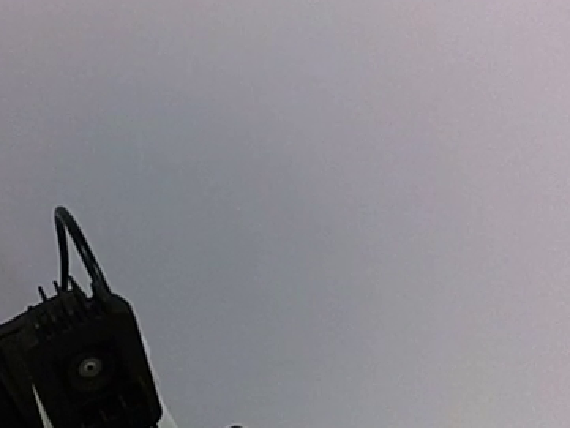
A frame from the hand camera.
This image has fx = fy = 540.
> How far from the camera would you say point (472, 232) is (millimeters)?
522 mm.
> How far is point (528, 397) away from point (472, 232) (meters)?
0.220 m.
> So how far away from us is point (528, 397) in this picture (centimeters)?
56.6 cm.
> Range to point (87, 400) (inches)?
5.7 in.
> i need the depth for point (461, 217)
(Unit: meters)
0.518 m.
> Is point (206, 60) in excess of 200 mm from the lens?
Yes.
